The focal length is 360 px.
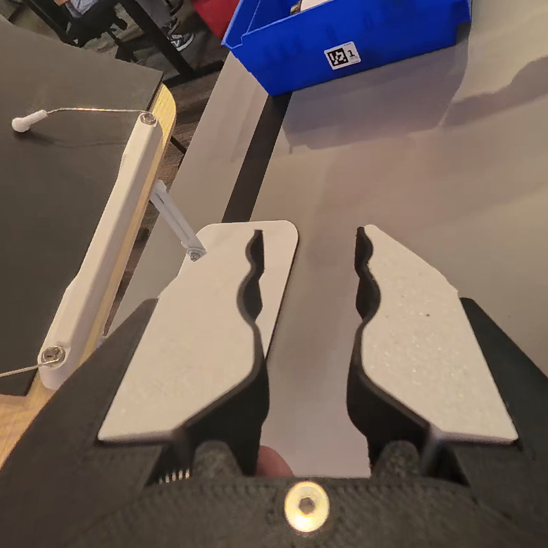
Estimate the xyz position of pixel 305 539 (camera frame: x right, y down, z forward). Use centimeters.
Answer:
(0.5, 3.4, 4.7)

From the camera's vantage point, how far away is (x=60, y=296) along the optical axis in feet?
0.79

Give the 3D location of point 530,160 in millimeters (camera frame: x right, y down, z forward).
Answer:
(228, -100, 287)

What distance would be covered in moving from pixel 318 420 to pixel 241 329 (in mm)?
248

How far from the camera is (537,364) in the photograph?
23.2 centimetres

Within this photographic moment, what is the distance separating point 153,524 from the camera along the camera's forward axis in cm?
5.1

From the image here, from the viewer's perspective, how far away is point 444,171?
0.33 metres

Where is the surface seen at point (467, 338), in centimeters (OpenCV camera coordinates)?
(4.4, 1.4, 7.7)

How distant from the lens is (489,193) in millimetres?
297

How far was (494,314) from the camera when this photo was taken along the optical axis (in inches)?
10.15

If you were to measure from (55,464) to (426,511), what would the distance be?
58 millimetres

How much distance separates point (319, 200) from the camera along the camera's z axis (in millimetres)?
402

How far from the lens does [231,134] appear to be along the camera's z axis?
554 mm

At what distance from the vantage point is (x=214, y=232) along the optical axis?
1.539 feet
